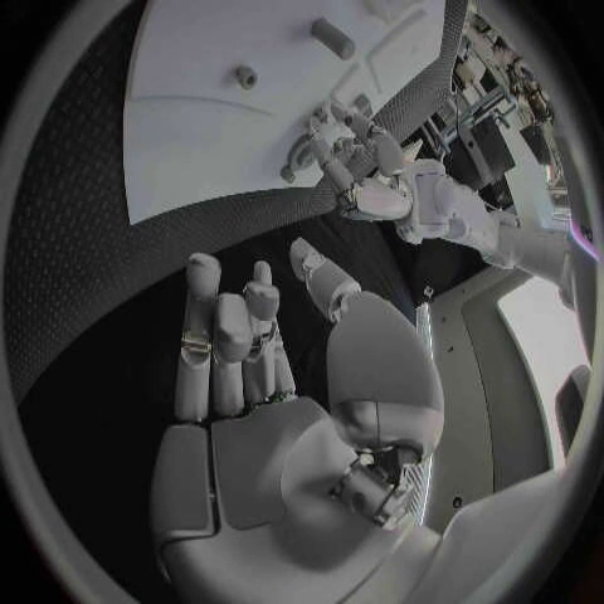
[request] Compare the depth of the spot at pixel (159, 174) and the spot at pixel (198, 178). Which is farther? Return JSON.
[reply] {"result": "spot at pixel (198, 178)"}
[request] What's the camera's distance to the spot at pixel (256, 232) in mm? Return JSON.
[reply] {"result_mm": 393}
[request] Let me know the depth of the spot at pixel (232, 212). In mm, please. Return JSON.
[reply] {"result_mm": 253}
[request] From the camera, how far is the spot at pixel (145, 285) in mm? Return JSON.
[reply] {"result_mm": 204}
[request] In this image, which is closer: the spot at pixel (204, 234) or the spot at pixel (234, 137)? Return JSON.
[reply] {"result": "spot at pixel (234, 137)"}
